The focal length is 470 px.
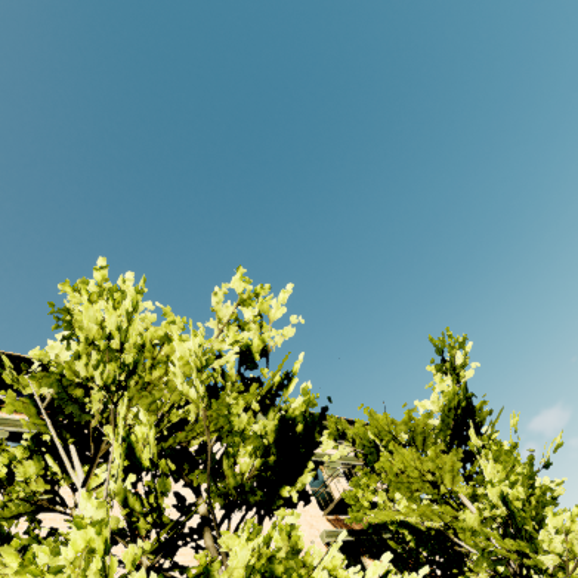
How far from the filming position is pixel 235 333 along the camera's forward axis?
8.43 metres

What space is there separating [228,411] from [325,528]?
9391 millimetres

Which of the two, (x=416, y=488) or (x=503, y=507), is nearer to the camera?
(x=503, y=507)

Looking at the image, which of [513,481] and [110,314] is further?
[513,481]

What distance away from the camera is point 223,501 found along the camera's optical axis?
19.7 ft

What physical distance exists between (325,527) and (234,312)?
843 cm

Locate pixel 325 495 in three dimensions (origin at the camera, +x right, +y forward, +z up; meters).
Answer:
(1.15, 13.77, -6.42)

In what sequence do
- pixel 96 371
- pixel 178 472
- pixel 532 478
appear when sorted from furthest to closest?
pixel 532 478 > pixel 178 472 > pixel 96 371

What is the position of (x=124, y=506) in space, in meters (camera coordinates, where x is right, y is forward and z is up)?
(-1.66, 4.87, -2.27)

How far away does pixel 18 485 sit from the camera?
20.2 feet

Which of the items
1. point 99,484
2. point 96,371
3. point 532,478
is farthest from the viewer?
point 532,478

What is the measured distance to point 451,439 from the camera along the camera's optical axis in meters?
11.6

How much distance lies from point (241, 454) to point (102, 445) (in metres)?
1.94

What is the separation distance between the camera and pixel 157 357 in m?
7.33

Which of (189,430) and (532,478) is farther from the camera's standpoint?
(532,478)

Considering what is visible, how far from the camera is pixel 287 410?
668 cm

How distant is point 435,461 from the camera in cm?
1003

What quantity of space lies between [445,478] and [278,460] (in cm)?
532

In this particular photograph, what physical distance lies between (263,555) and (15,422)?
8411 mm

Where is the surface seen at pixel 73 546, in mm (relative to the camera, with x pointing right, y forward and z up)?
(-1565, 3481, -1911)

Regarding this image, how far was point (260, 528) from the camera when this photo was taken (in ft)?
14.7

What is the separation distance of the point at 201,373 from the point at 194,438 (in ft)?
5.16

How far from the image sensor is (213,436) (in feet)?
24.5
